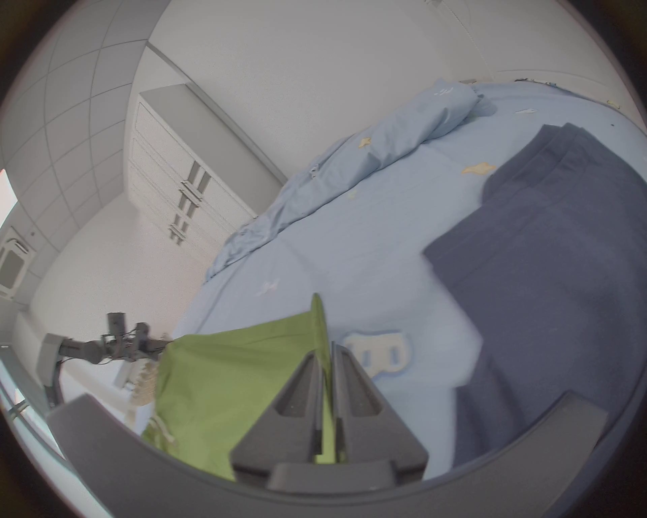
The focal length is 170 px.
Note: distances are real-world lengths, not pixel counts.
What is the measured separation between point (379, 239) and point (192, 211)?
1803 mm

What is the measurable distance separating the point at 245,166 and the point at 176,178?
0.623 meters

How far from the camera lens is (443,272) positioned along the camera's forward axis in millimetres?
104

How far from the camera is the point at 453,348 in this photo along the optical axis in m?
0.075

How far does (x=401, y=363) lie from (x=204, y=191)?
5.229 feet

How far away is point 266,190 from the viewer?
137.6 centimetres

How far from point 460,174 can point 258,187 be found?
144.2 cm

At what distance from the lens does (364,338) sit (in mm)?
118

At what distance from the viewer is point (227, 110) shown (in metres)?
1.112

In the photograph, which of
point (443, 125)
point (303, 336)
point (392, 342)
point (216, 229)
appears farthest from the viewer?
point (216, 229)

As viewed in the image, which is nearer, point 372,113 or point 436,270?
point 436,270

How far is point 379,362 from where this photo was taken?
0.322 ft

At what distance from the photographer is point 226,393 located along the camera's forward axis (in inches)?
5.68

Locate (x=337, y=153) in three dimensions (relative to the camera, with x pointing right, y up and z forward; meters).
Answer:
(0.041, 0.288, 0.431)

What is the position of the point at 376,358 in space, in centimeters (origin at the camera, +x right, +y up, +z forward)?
(3.5, -6.4, 10.1)

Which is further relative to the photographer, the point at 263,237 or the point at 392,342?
the point at 263,237

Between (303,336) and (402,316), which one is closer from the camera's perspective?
(402,316)

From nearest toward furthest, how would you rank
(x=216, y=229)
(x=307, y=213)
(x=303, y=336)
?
(x=303, y=336) → (x=307, y=213) → (x=216, y=229)

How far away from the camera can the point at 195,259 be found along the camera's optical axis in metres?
2.050

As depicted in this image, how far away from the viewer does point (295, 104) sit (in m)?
1.034

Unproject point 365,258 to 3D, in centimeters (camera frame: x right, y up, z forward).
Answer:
(4.4, 0.1, 17.6)

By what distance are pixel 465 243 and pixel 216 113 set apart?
1.942 metres

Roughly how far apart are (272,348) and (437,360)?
141 millimetres
